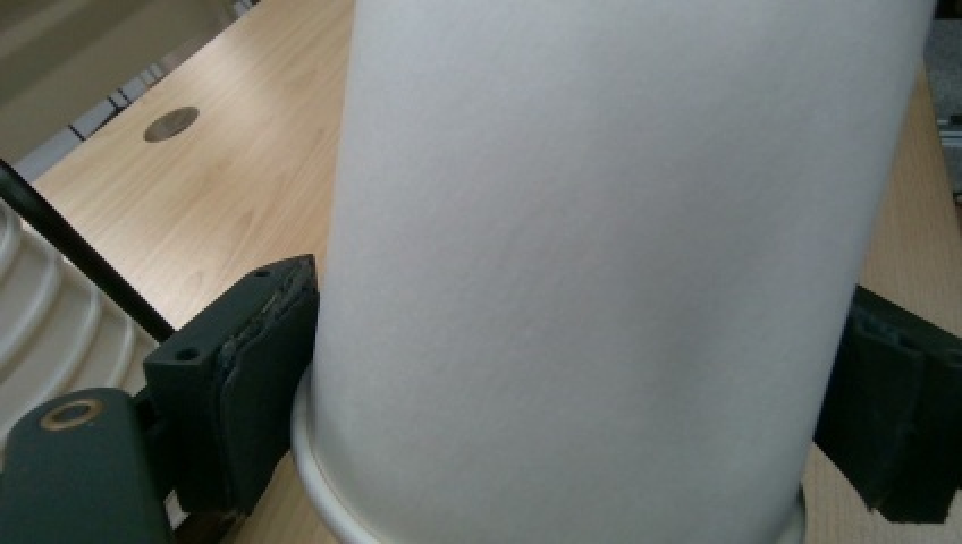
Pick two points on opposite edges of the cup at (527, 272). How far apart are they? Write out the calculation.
Real size ≈ 6.9 cm
Edge pixels: (325, 272), (858, 272)
Apparent size = 858 − 325 = 533 px
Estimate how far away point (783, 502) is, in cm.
6.7
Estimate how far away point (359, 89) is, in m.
0.06
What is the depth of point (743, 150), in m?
0.05
